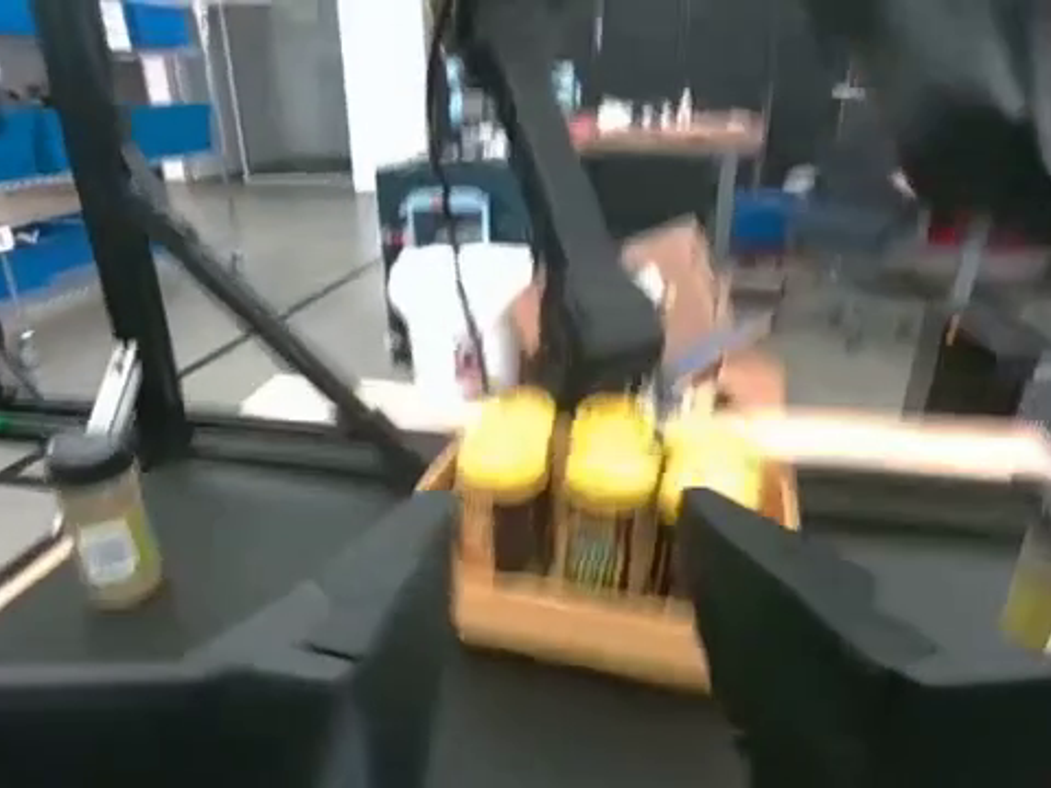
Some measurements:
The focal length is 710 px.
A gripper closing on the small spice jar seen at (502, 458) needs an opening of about 1.9 inches.
